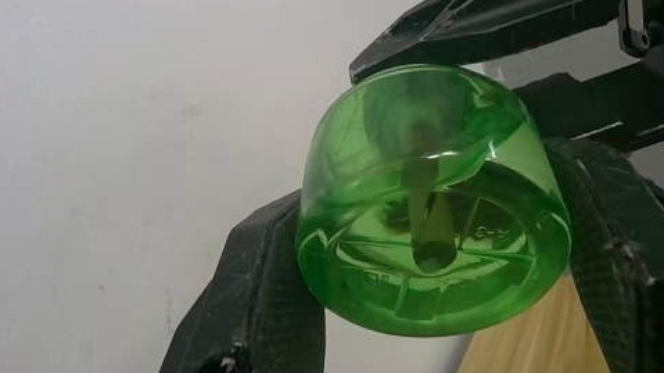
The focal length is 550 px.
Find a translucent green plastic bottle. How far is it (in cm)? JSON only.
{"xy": [435, 225], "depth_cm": 8.3}
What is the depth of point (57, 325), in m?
0.18
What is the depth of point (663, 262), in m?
0.06
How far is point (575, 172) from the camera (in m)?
0.09
